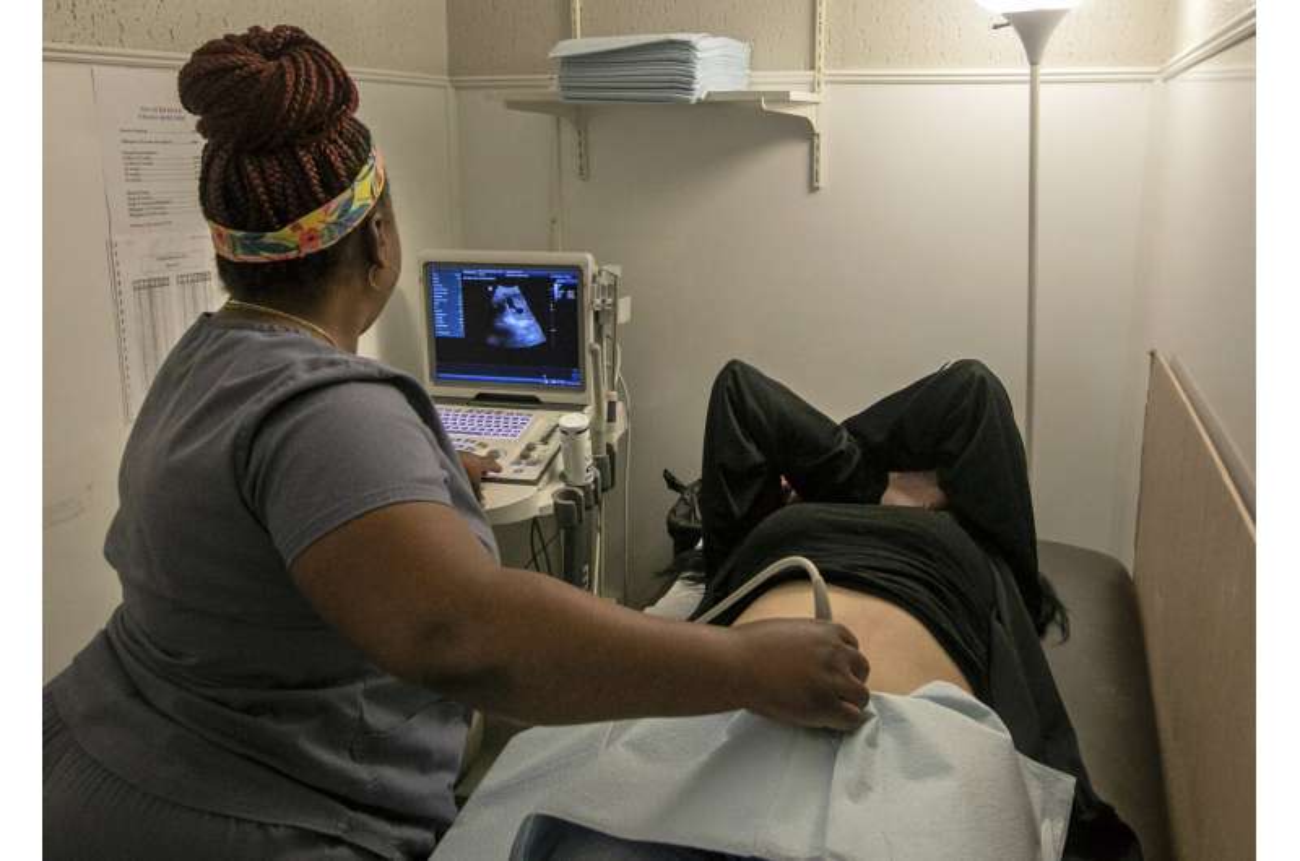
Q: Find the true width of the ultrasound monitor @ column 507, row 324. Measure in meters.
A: Roughly 0.322 m.
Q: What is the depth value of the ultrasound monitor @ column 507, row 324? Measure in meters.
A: It's about 3.339 m away.
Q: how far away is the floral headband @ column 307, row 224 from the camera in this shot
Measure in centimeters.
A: Maybe 190.6 cm.
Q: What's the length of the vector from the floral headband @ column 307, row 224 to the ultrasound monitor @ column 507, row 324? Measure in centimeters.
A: Roughly 143.6 cm.
